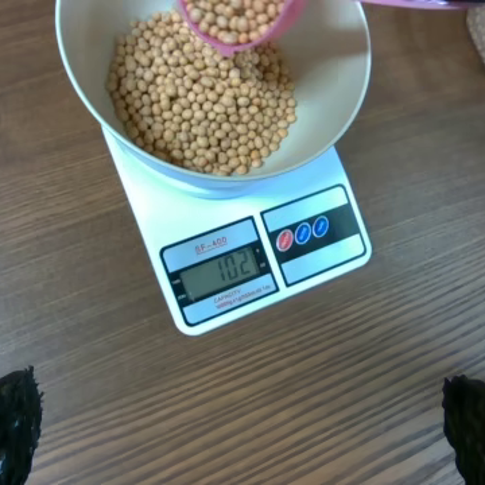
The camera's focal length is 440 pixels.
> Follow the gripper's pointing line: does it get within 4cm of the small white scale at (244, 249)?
no
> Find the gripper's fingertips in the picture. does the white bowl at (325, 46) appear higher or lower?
The white bowl at (325, 46) is higher in the picture.
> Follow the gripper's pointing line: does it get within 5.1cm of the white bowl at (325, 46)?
no
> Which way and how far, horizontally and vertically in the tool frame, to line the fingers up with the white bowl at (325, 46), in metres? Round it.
The gripper should go 0.05m to the right and 0.06m up.
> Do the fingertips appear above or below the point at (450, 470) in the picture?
In the picture, the fingertips are above the point at (450, 470).
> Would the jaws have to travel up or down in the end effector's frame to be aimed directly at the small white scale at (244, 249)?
Move down.
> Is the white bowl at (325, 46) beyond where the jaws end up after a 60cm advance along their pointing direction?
no
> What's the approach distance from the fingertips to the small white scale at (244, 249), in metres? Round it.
It's 0.20m.
